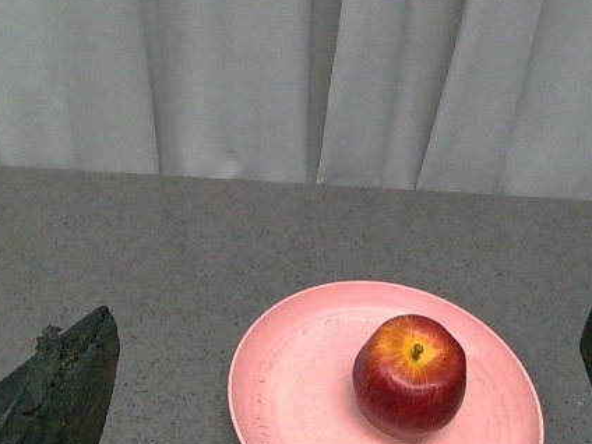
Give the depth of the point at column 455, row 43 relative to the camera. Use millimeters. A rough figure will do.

The point at column 455, row 43 sits about 615 mm away.

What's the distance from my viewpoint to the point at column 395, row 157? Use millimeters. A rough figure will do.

About 689 mm.

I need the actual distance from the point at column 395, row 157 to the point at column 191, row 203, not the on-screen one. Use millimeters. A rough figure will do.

Roughly 254 mm.

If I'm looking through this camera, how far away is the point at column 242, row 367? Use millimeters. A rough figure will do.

Roughly 422 mm.

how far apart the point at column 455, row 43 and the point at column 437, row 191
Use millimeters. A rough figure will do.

Just about 182 mm.

